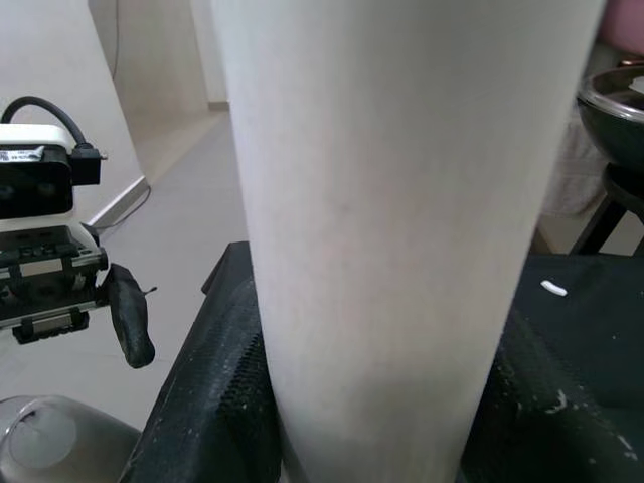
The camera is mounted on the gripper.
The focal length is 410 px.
Depth reading at the surface at [52, 327] in cm?
23.1 centimeters, roughly.

For this photo, is the surface at [457, 318] or the surface at [591, 97] closer to the camera?
The surface at [457, 318] is the nearer one.

Can you tell if the surface at [24, 222] is more than 40 centimeters away from the camera?
No

